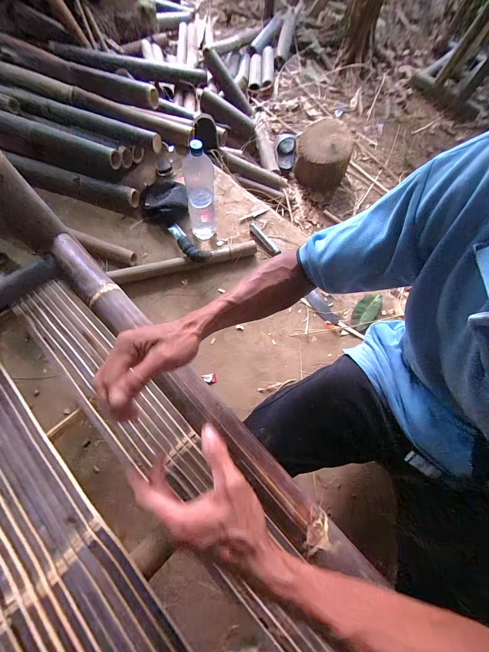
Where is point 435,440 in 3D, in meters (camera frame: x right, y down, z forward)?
(0.311, 0.186, 0.413)

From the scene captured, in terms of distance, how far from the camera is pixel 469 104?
163.1 centimetres

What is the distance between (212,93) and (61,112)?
30.98 inches

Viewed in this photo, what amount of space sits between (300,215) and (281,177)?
23.8cm

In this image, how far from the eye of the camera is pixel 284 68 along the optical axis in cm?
159.4

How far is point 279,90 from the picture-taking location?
155.9cm

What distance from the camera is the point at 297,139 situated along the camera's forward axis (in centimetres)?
137.2

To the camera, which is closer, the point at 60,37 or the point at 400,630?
the point at 400,630

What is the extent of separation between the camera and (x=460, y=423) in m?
0.393

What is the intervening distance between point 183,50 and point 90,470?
83.40 inches

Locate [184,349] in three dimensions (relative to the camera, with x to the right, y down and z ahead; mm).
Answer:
(-68, 27, 286)

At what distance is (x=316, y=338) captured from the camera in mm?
811

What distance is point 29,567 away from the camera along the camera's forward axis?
320 millimetres

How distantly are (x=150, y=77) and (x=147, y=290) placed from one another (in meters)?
1.242

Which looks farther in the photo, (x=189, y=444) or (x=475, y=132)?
(x=475, y=132)

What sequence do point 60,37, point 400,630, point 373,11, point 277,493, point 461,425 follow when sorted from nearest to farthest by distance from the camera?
1. point 400,630
2. point 277,493
3. point 461,425
4. point 60,37
5. point 373,11

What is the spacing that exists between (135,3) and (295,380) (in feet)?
6.674

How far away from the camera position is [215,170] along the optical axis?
0.996 m

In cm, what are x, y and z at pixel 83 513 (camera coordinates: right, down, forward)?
(-21.6, 25.2, 34.0)

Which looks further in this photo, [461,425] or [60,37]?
[60,37]

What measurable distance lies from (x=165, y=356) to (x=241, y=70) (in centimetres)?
193.5

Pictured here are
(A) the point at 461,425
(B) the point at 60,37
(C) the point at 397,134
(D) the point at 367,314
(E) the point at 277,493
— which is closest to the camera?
(E) the point at 277,493

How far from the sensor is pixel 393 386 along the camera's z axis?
0.469 m
